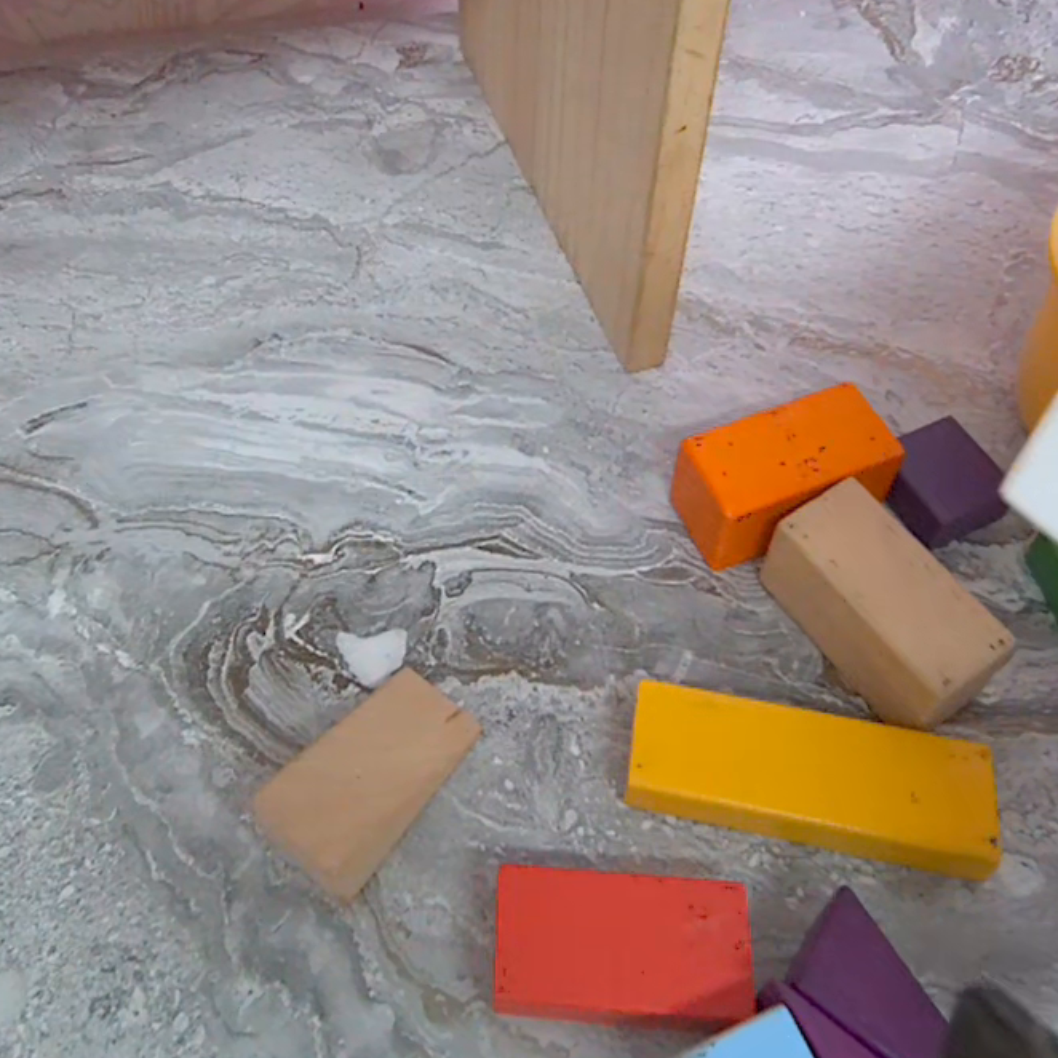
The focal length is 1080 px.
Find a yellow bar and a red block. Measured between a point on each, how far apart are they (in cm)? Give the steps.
Yellow bar: pixel (857, 788), depth ~ 27.3 cm
Red block: pixel (622, 948), depth ~ 25.4 cm
Gap in the image plane ~ 7.0 cm
Depth gap = 27.3 - 25.4 = 1.9 cm
Straight-line distance = sqrt(gap in the image plane**2 + depth gap**2) = sqrt(7.0**2 + 1.9**2) = 7.3 cm
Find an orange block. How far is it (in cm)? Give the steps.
Pixel: (750, 469)
Opposite edges: (681, 518), (882, 421)
Apparent size = sqrt((882 - 681)**2 + (518 - 421)**2) = 223 px
Actual size ~ 6.6 cm
Distance from the camera = focal length * actual size / apparent size = 1080 * 6.6 / 223 = 32.0 cm
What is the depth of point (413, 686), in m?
0.309
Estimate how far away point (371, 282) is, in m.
0.410
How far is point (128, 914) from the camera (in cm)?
28.0
